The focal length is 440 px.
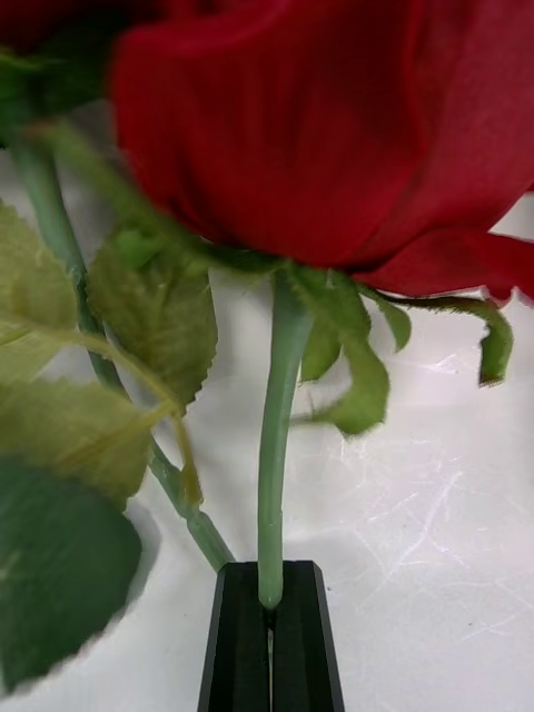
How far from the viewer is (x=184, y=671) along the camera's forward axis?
116 mm

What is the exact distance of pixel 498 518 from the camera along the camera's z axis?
122 millimetres

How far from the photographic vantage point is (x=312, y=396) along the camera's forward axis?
11.4 centimetres

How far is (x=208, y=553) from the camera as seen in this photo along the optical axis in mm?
110

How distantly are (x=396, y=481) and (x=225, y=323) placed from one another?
63mm

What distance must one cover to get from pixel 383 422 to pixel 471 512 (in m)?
0.037

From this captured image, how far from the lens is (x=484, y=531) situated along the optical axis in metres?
0.122

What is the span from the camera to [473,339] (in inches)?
4.60

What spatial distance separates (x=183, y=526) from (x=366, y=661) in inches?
2.57

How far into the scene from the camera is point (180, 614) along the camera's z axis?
11.5cm

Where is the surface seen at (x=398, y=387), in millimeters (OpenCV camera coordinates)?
(36, 8, 116)

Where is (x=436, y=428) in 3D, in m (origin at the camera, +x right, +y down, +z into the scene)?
(0.047, 0.019, 0.118)

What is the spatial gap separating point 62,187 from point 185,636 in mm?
116

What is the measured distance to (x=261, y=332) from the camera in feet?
0.365

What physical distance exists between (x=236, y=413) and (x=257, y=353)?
0.016 meters

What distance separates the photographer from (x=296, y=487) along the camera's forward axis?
0.115 metres

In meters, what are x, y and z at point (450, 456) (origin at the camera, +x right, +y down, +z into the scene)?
(0.052, 0.027, 0.119)

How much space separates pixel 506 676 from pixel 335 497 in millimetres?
76
